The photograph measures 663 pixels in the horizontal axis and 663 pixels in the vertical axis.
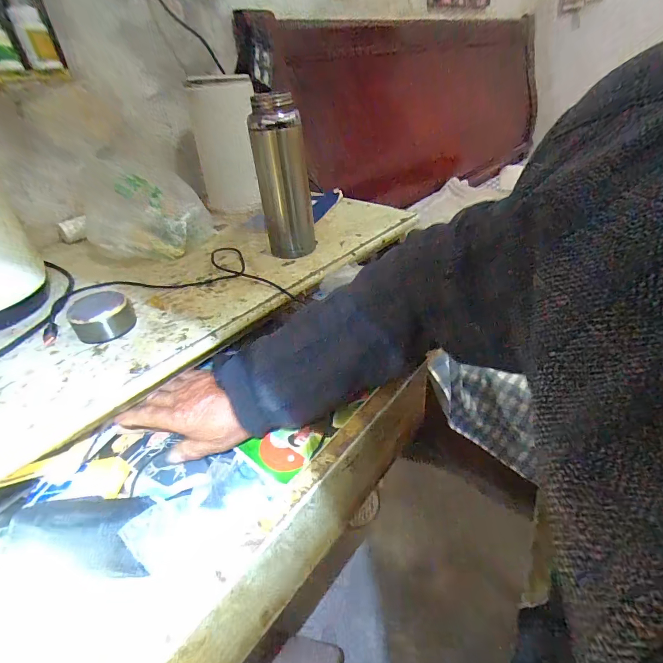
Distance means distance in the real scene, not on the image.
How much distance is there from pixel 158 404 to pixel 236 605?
221 mm

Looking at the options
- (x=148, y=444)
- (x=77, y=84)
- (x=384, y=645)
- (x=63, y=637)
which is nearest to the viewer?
(x=63, y=637)

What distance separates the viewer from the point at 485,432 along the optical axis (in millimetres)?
884

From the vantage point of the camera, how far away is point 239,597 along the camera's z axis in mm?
278

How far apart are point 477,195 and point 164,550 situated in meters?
1.52

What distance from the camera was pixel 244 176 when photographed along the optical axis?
914mm

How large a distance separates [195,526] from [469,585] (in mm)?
838

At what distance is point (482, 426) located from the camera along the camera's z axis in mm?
879

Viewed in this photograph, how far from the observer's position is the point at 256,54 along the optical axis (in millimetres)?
749

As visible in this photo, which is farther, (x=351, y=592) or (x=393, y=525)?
(x=393, y=525)

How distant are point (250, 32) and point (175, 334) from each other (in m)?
0.71

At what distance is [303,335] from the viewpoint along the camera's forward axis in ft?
1.44

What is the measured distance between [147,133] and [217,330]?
594 mm

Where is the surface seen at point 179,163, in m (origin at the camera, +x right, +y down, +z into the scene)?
(-0.351, -0.389, 0.856)

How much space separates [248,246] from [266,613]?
51.1 centimetres

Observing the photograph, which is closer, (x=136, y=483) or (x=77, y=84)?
(x=136, y=483)

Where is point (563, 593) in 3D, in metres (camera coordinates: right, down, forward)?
(0.237, 0.268, 0.379)

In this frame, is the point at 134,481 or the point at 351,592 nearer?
the point at 134,481

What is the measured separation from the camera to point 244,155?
859 millimetres

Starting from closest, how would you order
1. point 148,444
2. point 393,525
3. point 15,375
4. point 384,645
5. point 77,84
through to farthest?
point 15,375, point 148,444, point 77,84, point 384,645, point 393,525

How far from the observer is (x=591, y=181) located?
0.28 metres

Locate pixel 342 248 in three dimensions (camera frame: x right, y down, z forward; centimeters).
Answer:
(1.7, -13.4, 60.0)

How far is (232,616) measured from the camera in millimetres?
280
